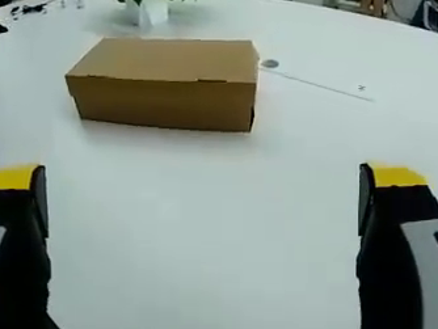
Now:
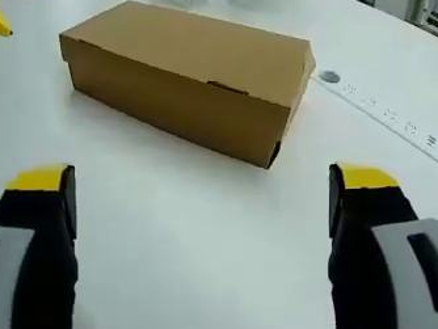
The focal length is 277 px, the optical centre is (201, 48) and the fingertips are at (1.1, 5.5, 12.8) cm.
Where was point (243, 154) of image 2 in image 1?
[227, 126]
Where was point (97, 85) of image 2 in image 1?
[105, 108]
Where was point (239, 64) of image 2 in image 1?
[207, 66]
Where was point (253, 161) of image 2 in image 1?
[237, 129]
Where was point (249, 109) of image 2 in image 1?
[229, 92]
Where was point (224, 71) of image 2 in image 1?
[200, 71]
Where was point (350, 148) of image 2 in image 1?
[301, 109]
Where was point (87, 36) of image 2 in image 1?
[91, 72]
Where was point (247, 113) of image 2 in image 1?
[227, 95]
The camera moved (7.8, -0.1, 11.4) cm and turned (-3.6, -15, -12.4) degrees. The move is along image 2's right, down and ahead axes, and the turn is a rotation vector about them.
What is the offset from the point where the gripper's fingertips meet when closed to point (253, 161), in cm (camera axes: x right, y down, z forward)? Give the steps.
Match in image 1: (237, 129)
Lens distortion: too large to triangulate
Depth ≈ 27.4 cm
Right of the camera ≈ 5.6 cm
Down from the camera ≈ 12.2 cm
Offset = (right, down, depth) − fingertips = (5.6, 12.2, 27.4) − (1.1, 5.5, 12.8) = (4.5, 6.7, 14.6) cm
Is that point where the fingertips would close? no
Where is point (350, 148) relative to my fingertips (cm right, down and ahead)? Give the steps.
Match in image 1: (301, 109)
Lens distortion: too large to triangulate
Depth ≈ 29.1 cm
Right of the camera ≈ 18.5 cm
Down from the camera ≈ 12.5 cm
Offset = (right, down, depth) − fingertips = (18.5, 12.5, 29.1) − (1.1, 5.5, 12.8) = (17.4, 7.0, 16.3) cm
Is that point where the fingertips would close? no
